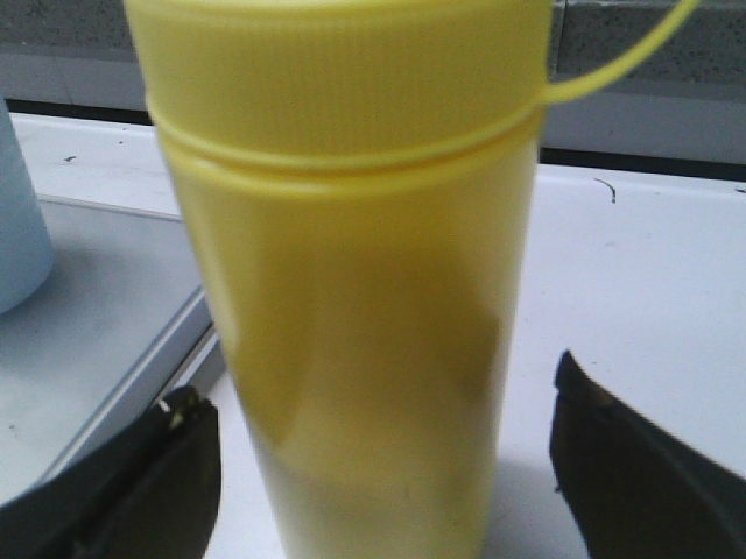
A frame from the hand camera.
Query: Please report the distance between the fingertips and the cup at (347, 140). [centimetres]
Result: 6.5 cm.
